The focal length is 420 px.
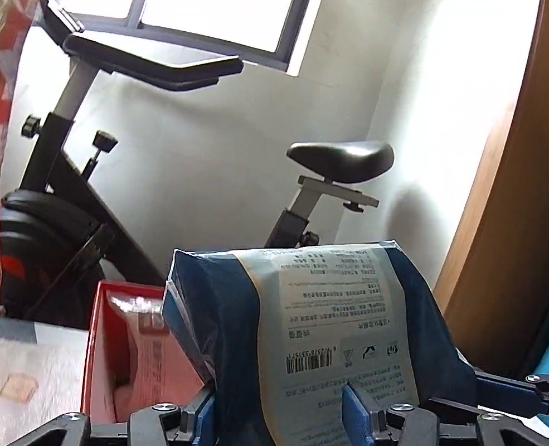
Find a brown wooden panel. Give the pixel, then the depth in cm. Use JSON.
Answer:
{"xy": [529, 182], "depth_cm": 69.5}

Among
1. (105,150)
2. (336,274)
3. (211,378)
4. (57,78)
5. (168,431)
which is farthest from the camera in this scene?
(57,78)

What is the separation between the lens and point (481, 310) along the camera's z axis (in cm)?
75.4

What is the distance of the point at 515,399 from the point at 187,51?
114.3 cm

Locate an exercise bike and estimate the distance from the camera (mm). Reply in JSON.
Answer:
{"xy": [78, 227], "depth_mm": 832}

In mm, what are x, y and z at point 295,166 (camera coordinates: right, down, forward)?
(61, -165, 1219)

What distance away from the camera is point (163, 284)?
3.072ft

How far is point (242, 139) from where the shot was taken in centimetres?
116.9

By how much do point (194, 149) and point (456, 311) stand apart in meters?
0.794

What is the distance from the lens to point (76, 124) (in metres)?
1.054

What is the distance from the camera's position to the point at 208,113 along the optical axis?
1.132 meters

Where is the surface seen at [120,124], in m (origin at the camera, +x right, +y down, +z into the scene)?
(-0.422, -0.283, 1.082)

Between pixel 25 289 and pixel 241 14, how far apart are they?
1.018 metres

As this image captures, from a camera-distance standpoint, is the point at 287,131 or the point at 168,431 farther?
the point at 287,131

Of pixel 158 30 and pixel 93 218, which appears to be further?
pixel 158 30

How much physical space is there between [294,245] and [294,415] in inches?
33.54

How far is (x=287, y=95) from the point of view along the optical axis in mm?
1171

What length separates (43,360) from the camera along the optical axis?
1.377 ft

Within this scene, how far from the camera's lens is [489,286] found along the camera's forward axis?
0.742m
